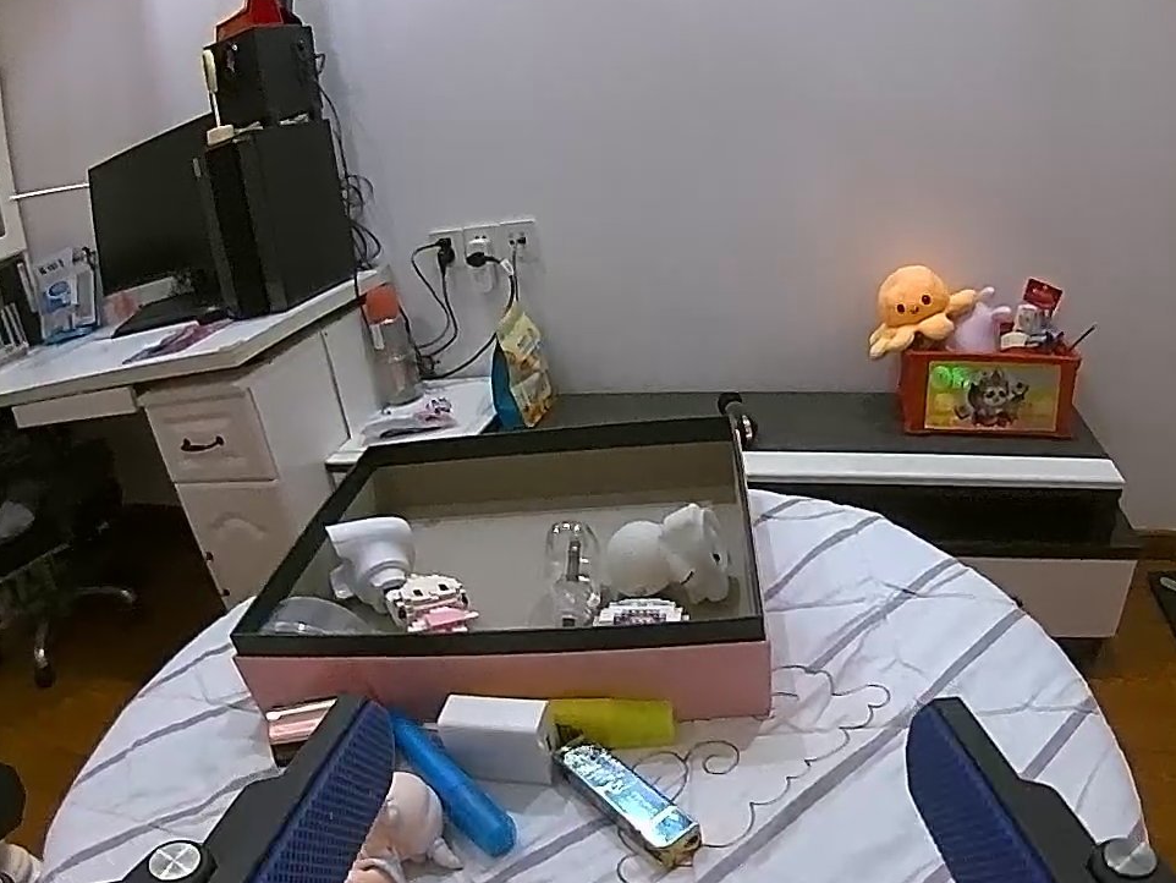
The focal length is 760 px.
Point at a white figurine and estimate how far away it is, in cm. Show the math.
Position in the image: (683, 549)
Edge pixels: (605, 553), (726, 553)
Span in pixels = 726 − 605 = 121 px
True span ≈ 6.9 cm
Depth = focal length × true span ÷ span in pixels = 760 × 6.9 ÷ 121 = 43.3 cm
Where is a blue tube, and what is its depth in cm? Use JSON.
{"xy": [487, 826], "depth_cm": 29.2}
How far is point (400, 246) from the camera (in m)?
1.54
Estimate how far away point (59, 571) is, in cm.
162.9
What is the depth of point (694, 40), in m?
1.22
